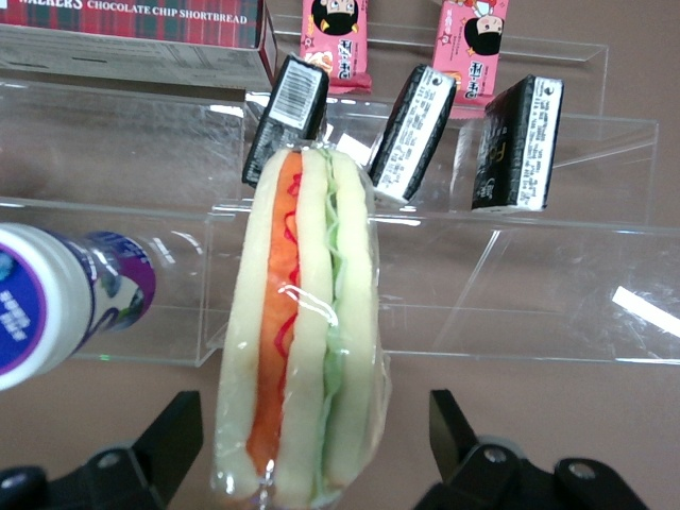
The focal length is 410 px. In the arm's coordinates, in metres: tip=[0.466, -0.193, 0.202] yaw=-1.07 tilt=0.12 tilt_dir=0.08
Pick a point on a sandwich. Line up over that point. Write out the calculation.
Sandwich: pixel (303, 379)
Going straight down, the gripper lands at: (318, 396)
Gap right in the picture ≈ -0.004 m
Gap up in the picture ≈ 0.015 m
Picture right, in the arm's axes = (cos(yaw), sin(yaw)) = (cos(-1.07), sin(-1.07)) = (0.480, -0.877)
Picture up, in the arm's axes = (-sin(yaw), cos(yaw)) = (0.877, 0.480)
Move = gap right × picture right + gap up × picture up = -0.004 × (0.480, -0.877) + 0.015 × (0.877, 0.480) = (0.011, 0.011) m
New position = tip + move = (0.466, -0.193) + (0.011, 0.011) = (0.477, -0.182) m
Distance to move = √(0.011² + 0.011²) = 0.016 m
Already lined up (within 0.02 m)? 0.016 < 0.02, so yes
